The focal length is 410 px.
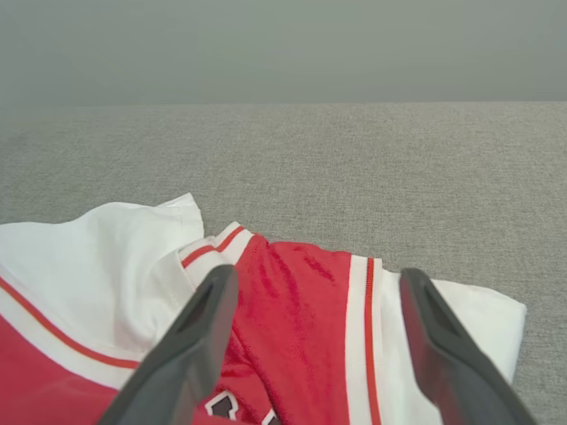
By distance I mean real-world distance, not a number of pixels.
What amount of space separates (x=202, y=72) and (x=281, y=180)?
0.41 meters

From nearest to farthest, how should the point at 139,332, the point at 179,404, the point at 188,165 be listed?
the point at 179,404 → the point at 139,332 → the point at 188,165

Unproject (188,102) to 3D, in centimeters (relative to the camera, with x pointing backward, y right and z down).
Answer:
(-67.2, -15.0, -17.4)

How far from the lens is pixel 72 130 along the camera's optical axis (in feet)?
1.28

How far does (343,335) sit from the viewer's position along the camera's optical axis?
0.596 feet

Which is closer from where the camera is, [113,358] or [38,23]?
[113,358]

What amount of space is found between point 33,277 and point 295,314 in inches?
5.36

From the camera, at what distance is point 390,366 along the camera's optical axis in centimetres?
17.1

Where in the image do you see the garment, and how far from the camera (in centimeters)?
(103,274), 21.3 centimeters

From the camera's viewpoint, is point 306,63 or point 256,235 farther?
point 306,63

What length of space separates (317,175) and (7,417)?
0.22m

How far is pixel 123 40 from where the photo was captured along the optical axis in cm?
62.9

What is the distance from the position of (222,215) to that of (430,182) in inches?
5.56

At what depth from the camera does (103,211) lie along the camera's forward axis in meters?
0.25

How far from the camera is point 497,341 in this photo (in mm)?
169

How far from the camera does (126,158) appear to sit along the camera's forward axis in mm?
335

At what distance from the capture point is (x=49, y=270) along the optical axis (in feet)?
0.71

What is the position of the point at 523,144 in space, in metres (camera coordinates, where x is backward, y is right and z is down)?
(-0.307, 0.184, -0.052)
